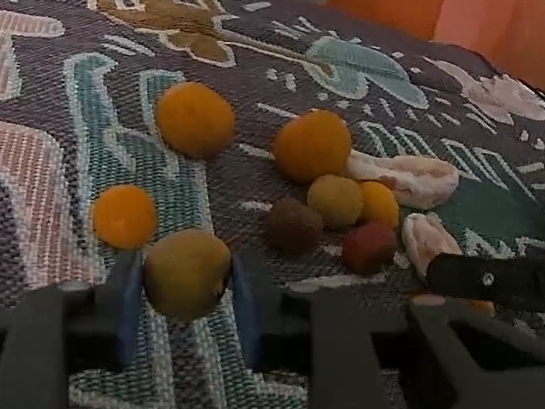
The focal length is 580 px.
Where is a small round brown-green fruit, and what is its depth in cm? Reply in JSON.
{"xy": [186, 266], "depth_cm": 13.4}
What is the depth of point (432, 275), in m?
0.208
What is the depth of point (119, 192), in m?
0.216
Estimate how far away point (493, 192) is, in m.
0.350
